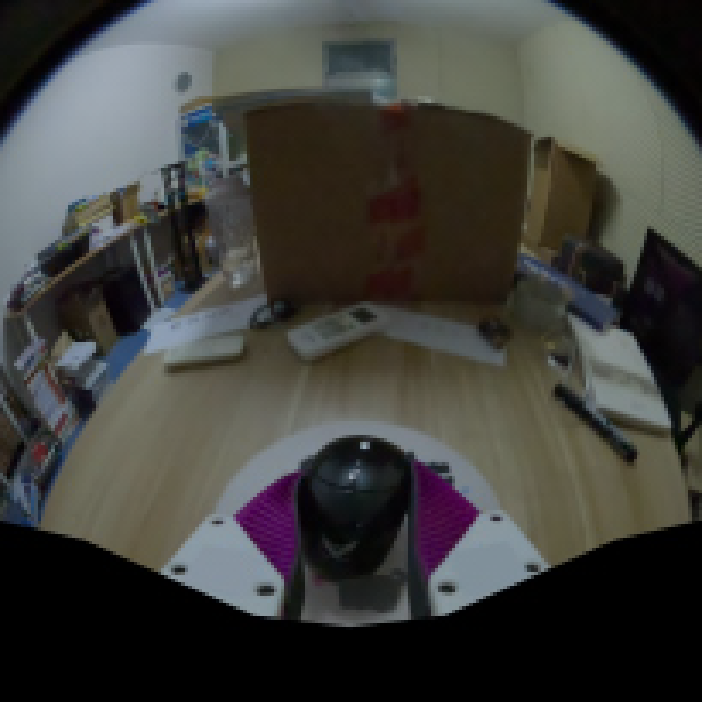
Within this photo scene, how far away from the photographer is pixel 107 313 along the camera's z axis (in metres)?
1.642

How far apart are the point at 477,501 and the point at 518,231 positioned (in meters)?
0.402

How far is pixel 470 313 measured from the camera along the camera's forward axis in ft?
1.462

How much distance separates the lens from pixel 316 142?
321mm

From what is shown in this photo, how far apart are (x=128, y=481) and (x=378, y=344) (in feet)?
1.106

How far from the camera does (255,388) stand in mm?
322

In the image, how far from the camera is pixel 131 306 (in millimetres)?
1766

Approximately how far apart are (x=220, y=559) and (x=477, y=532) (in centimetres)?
8.2

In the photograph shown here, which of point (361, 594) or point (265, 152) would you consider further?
point (265, 152)

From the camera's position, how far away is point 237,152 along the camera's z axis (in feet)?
9.038

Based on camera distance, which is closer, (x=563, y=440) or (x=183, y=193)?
(x=563, y=440)

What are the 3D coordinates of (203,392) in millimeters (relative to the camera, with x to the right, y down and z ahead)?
(-172, 47, 318)

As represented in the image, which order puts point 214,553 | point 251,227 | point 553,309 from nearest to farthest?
point 214,553, point 553,309, point 251,227

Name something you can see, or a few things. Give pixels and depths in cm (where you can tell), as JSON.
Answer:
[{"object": "black computer mouse", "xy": [357, 498]}, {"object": "round wooden table", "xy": [275, 419], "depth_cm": 28.6}, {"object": "white keyboard", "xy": [333, 327], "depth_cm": 38.6}, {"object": "tall cardboard box", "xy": [381, 196], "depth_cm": 37.0}]

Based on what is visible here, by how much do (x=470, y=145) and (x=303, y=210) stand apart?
10.17 inches

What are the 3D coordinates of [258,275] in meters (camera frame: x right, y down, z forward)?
(-0.192, -0.157, 0.591)

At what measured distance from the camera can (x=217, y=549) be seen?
0.070 meters

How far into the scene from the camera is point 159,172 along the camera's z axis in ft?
7.298
